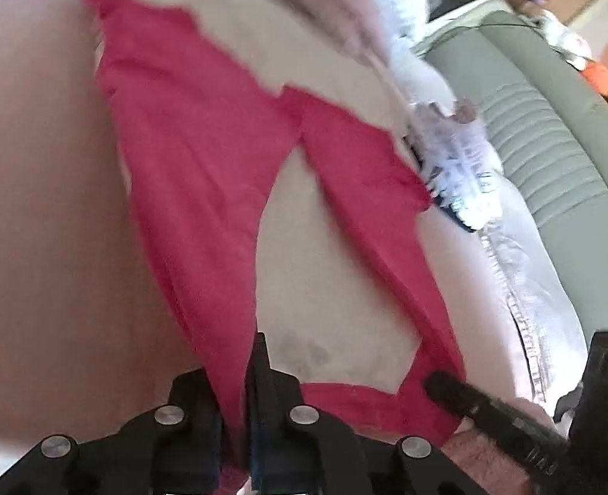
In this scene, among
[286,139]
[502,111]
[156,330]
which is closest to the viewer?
[156,330]

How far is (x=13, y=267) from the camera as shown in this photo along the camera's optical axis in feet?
0.384

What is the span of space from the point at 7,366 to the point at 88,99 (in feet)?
0.539

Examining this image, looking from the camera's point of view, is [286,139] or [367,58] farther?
[367,58]

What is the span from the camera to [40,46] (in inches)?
6.77

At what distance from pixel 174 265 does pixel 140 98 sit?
132mm

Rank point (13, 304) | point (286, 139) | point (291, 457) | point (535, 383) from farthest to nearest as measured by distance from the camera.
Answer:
1. point (535, 383)
2. point (286, 139)
3. point (13, 304)
4. point (291, 457)

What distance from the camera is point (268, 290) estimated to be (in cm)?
21.0

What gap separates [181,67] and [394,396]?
0.283m

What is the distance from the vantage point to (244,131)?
0.263 meters

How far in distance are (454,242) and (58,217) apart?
0.526m

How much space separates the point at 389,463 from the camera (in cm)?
6.9

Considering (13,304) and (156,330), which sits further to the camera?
(156,330)

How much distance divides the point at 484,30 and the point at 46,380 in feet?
5.817

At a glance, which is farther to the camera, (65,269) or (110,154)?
(110,154)

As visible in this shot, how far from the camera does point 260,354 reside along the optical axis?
0.340ft

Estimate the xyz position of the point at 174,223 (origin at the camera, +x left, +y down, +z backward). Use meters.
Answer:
(0.043, -0.008, -0.118)

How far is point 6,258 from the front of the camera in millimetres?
116

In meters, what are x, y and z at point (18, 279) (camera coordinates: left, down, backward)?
(0.116, 0.014, -0.117)

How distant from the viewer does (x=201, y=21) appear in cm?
31.8

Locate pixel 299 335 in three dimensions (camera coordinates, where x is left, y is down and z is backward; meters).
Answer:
(0.002, 0.051, -0.211)

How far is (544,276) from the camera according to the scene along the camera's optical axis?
732mm

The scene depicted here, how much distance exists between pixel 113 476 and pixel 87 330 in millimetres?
96
